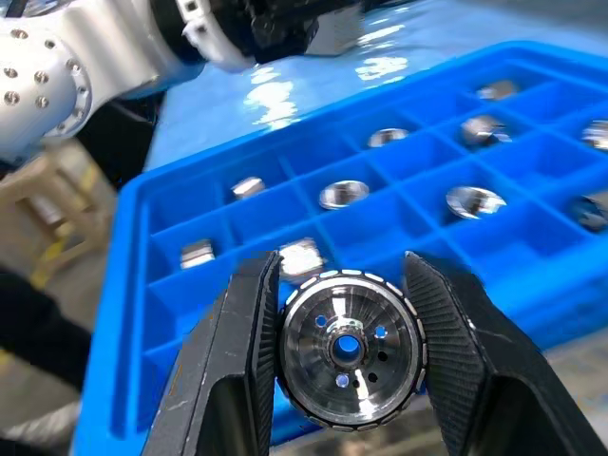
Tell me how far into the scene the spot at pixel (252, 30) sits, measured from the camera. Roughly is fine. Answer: 18 cm
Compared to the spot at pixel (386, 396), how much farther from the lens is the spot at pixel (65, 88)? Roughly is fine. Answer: 11 cm
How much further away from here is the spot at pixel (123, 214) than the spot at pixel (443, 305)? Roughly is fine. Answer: 19 cm
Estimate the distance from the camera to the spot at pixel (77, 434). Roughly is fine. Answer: 15 cm
